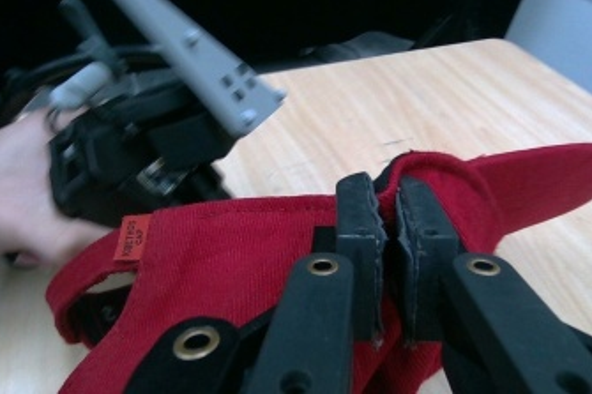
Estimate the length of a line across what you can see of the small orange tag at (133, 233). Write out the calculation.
Actual size: about 1.4 cm
Edges: (127, 260), (137, 216)
Size in pixels = sqrt((137 - 127)^2 + (260 - 216)^2) = 45 px
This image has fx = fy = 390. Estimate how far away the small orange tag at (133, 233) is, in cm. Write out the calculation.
Depth = focal length * actual size / size in pixels = 390 * 1.4 / 45 = 12.1 cm
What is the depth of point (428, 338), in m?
0.08
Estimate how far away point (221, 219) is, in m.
0.11
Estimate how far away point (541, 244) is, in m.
0.29
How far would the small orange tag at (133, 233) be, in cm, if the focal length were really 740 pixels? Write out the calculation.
Depth = focal length * actual size / size in pixels = 740 * 1.4 / 45 = 23.0 cm
